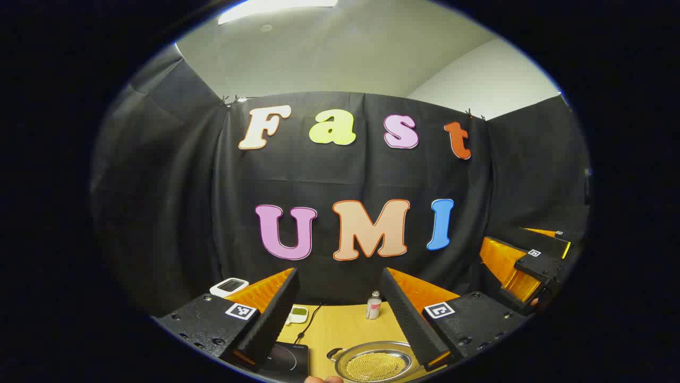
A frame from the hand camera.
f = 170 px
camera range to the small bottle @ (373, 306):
22.3 inches.
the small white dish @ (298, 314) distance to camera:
22.7 inches.
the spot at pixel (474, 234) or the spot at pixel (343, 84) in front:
The spot at pixel (474, 234).
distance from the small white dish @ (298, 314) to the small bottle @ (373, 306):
13.5 inches.
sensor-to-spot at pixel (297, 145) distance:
29.5 inches.
